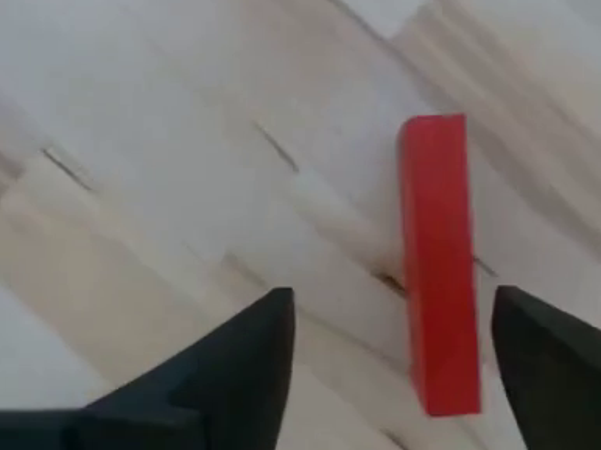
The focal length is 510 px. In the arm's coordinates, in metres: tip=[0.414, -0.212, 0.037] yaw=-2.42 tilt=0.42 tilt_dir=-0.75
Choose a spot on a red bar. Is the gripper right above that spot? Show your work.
Red bar: at (439, 259)
Where the gripper would land: (388, 295)
Gap right in the image: about 0.011 m
Gap up in the image: about 0.011 m
Image right, in the arm's axes = (cos(yaw), sin(yaw)) = (cos(-2.42), sin(-2.42)) = (-0.751, -0.661)
Image up, in the arm's axes = (-sin(yaw), cos(yaw)) = (0.661, -0.751)
Move = gap right * image right + gap up * image up = 0.011 * (-0.751, -0.661) + 0.011 * (0.661, -0.751) = (-0.001, -0.016) m
New position = tip + move = (0.414, -0.212) + (-0.001, -0.016) = (0.413, -0.228) m
Distance to move = sqrt((-0.001)^2 + (-0.016)^2) = 0.016 m
Lined up (within 0.02 m)? 0.016 < 0.02, so yes
